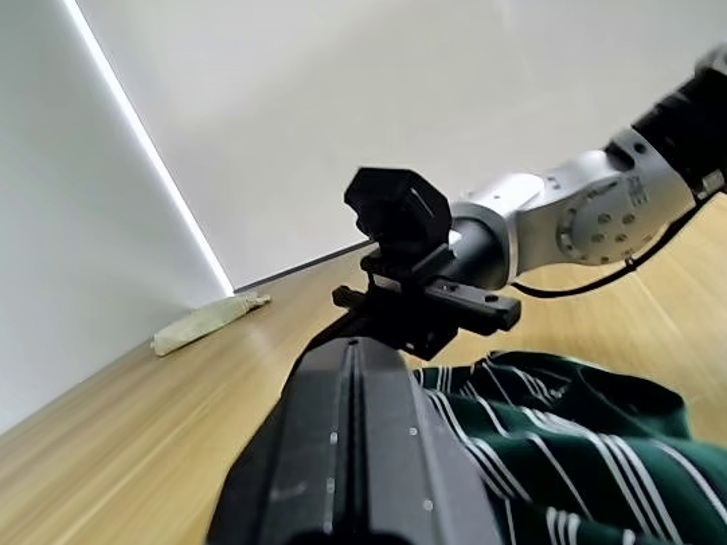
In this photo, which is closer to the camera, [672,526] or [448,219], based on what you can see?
[672,526]

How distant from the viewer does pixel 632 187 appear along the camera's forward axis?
240 mm

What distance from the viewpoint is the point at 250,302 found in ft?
2.492

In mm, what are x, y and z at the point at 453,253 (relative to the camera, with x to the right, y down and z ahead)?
(52, -11, 239)

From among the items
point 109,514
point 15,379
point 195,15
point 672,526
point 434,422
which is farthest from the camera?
point 195,15

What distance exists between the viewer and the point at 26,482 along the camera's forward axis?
0.401 metres

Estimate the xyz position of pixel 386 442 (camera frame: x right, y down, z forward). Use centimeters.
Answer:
(0.3, 2.6, 6.1)

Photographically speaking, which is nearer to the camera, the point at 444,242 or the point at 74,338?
the point at 444,242

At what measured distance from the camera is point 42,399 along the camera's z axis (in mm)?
666

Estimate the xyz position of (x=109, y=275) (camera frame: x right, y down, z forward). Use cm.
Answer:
(-52.8, 0.7, 82.6)

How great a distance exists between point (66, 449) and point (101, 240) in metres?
0.508

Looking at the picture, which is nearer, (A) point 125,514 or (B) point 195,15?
(A) point 125,514

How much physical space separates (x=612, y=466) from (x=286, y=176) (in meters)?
0.858

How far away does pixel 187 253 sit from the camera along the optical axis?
3.293 ft

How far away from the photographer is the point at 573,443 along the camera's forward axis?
6.80 inches

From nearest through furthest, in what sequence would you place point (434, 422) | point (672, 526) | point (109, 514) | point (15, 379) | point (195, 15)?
point (434, 422) < point (672, 526) < point (109, 514) < point (15, 379) < point (195, 15)

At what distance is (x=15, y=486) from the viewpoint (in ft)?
1.313

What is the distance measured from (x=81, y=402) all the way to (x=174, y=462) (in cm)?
39.5

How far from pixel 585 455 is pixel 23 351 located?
0.833 meters

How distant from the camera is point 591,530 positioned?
0.146 m

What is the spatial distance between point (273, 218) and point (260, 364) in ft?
1.800

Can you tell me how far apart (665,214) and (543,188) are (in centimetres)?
6.6

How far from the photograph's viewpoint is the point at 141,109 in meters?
0.930
